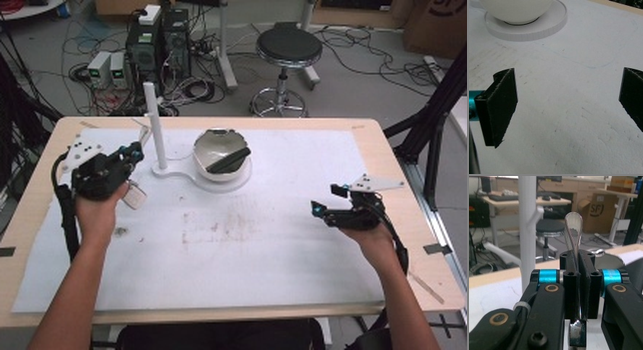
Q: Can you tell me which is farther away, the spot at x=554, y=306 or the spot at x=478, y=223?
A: The spot at x=478, y=223 is more distant.
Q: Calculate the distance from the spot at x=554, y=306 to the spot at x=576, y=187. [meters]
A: Roughly 2.795 metres.
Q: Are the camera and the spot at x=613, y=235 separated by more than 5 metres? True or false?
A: false
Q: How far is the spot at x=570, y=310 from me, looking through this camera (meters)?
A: 0.084 metres.
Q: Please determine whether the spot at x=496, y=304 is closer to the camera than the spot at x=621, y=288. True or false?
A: false
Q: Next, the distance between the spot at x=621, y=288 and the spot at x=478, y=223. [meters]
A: I get 2.736 metres.
